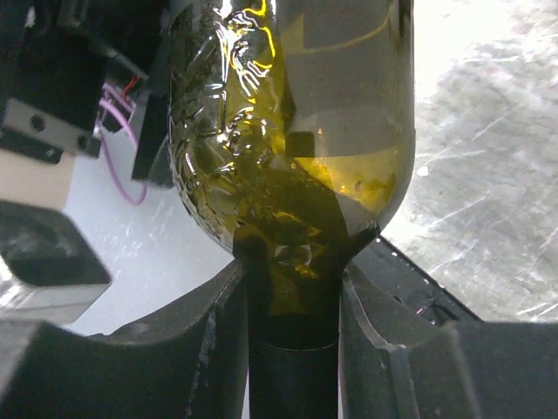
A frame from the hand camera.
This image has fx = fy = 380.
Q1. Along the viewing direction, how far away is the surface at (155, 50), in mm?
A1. 179mm

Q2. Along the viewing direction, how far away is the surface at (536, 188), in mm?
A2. 294mm

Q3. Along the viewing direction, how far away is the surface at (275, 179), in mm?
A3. 93mm

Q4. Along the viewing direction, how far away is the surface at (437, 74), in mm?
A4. 334mm

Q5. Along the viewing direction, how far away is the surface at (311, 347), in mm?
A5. 108mm

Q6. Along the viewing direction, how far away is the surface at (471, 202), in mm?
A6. 322mm

